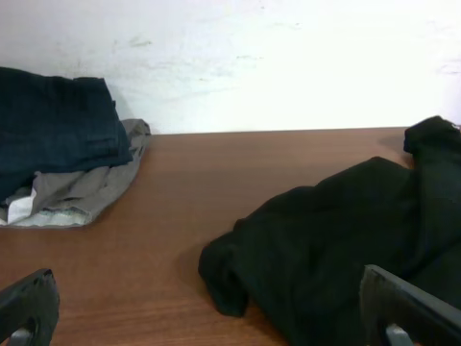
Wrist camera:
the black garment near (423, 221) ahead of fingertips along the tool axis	0.22 m.
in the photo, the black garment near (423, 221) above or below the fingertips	Above.
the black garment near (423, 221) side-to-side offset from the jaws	0.24 m to the right.
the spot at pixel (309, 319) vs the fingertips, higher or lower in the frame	Lower.
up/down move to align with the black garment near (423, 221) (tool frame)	0.13 m down.
